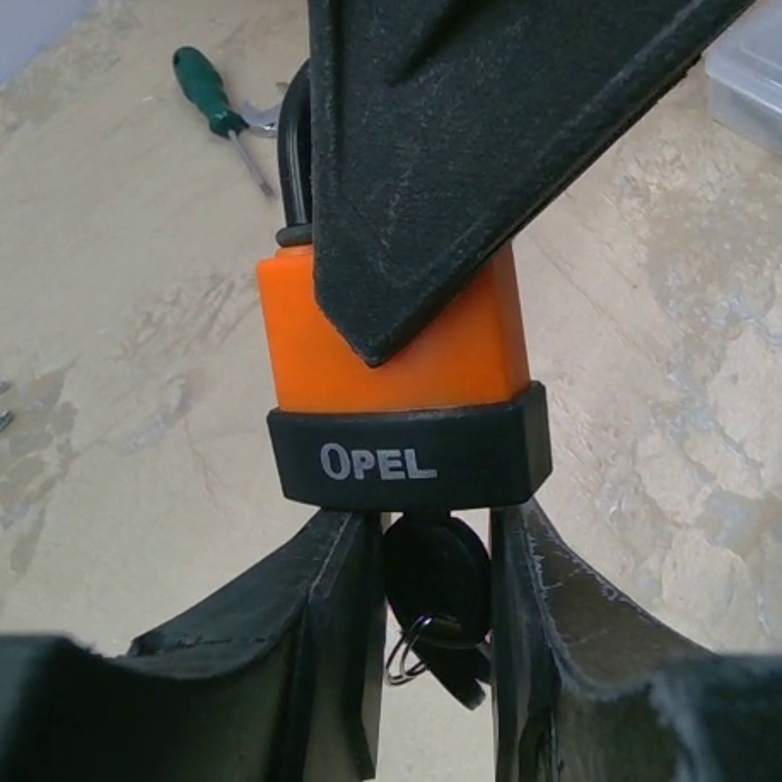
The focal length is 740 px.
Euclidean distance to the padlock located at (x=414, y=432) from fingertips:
0.045 meters.
